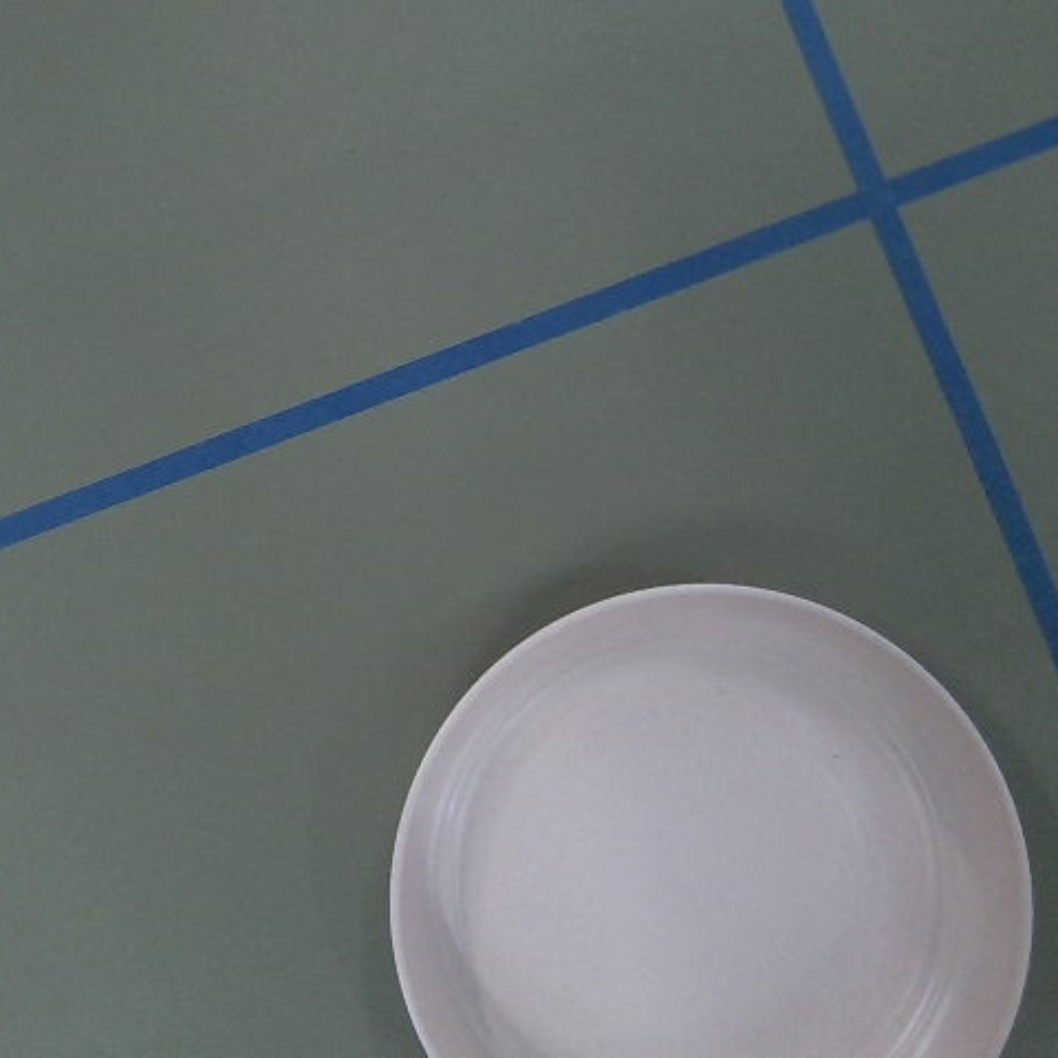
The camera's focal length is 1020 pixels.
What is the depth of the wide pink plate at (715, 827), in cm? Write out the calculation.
Actual size ≈ 19.3 cm
Edges: (400, 821), (1019, 821)
Size in the image = 1019 - 400 = 619 px
Distance = focal length * actual size / size in the image = 1020 * 19.3 / 619 = 31.8 cm
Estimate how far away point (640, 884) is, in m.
0.341
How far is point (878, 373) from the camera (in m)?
0.350
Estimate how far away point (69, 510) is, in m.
0.357
